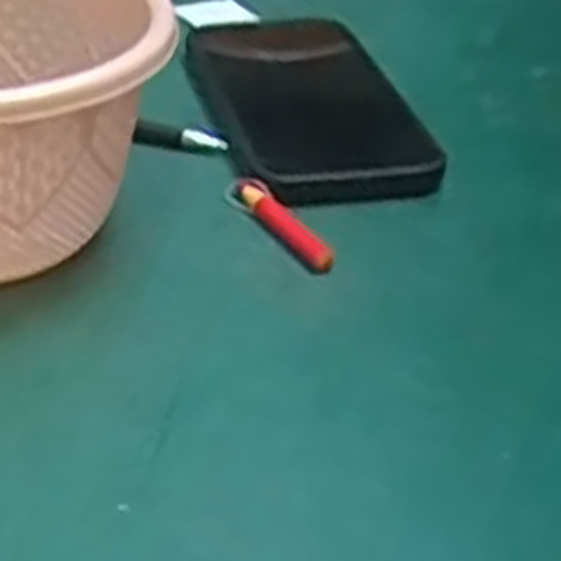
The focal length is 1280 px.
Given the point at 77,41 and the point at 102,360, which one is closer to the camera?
the point at 102,360

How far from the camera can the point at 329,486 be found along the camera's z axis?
1.238 feet

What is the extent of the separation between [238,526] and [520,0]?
0.421 meters

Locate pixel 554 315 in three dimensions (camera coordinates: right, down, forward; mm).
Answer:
(96, 12, 463)

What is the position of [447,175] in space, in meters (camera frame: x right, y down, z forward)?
(0.068, -0.043, 0.532)

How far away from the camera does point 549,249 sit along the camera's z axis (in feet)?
1.653

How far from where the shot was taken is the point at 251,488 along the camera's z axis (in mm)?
375

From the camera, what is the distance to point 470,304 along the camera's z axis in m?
0.465

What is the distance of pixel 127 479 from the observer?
371 mm

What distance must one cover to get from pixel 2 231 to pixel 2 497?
9.8 cm

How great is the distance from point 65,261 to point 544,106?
267 millimetres

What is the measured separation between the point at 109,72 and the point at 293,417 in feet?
0.405

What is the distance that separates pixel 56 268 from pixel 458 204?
0.170 meters

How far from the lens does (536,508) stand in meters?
0.381

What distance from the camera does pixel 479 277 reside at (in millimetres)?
483

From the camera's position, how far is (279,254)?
47.4cm

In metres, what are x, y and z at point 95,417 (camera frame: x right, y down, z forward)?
(-0.057, 0.042, 0.394)

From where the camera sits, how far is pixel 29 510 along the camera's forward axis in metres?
0.354
